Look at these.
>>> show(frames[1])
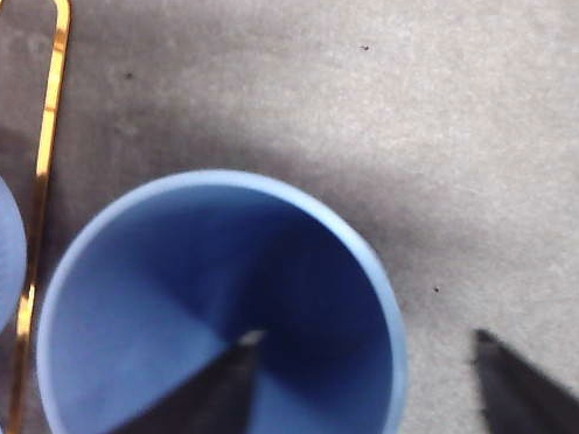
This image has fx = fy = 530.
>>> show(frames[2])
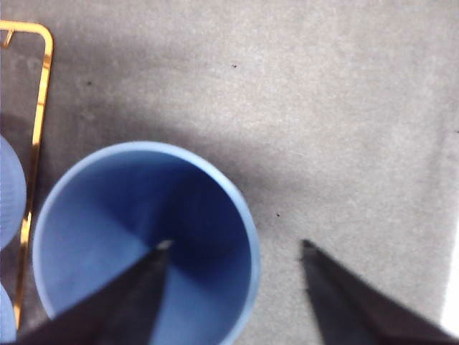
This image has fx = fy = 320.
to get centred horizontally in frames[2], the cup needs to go right.
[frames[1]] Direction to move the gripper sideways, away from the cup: right.
